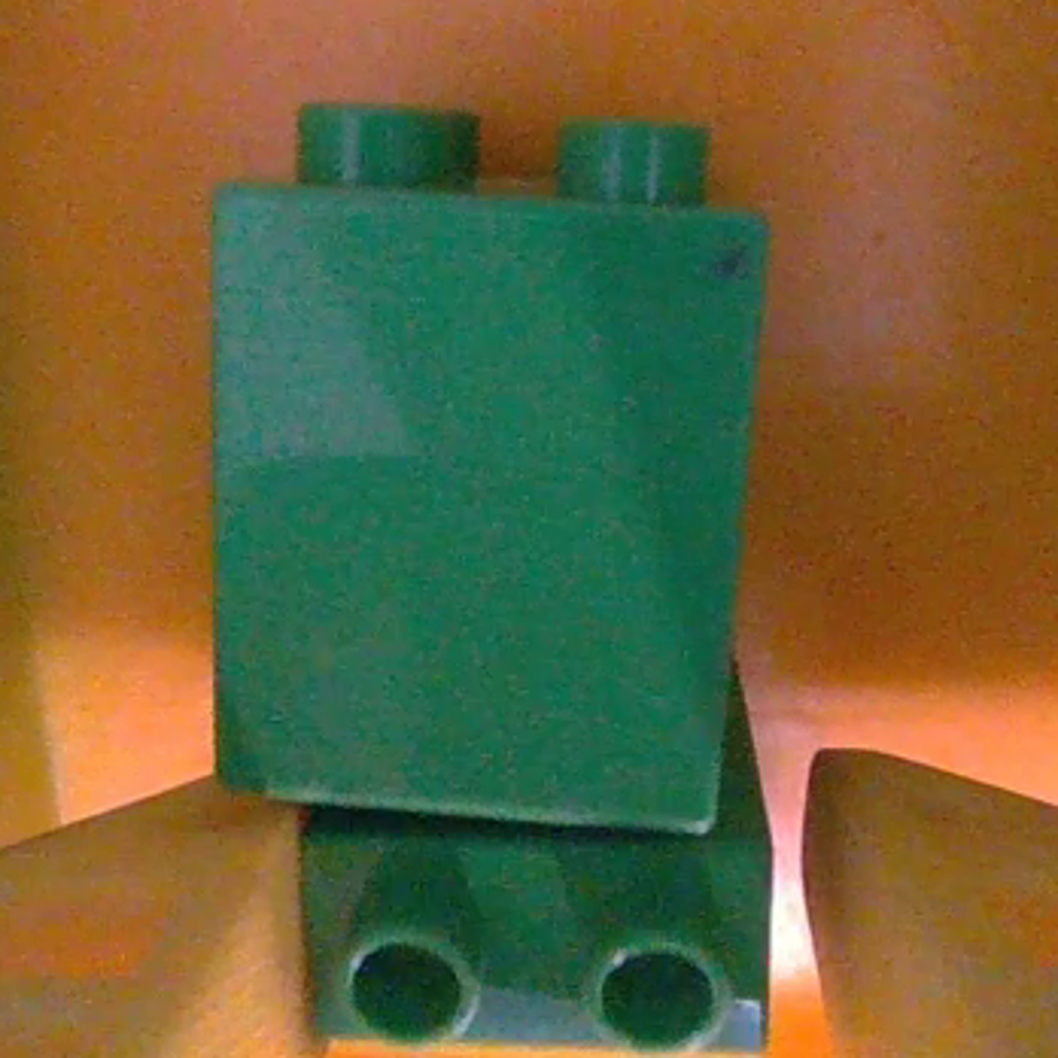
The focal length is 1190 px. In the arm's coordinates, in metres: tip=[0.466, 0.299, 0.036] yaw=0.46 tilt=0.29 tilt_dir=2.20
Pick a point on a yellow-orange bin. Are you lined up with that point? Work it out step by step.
Yellow-orange bin: at (953, 86)
Spot straight below the gripper: (575, 812)
Error right in the picture ~ 0.030 m
Error up in the picture ~ 0.056 m
Picture right, in the arm's axes = (cos(yaw), sin(yaw)) = (cos(0.46), sin(0.46)) = (0.896, 0.444)
Picture up, in the arm's axes = (-sin(yaw), cos(yaw)) = (-0.444, 0.896)
Move = error right * picture right + error up * picture up = 0.030 * (0.896, 0.444) + 0.056 * (-0.444, 0.896) = (0.002, 0.063) m
New position = tip + move = (0.466, 0.299) + (0.002, 0.063) = (0.468, 0.362) m
Distance to move = sqrt(0.002**2 + 0.063**2) = 0.063 m
Lined up (within 0.02 m)? 0.063 >= 0.02, so no
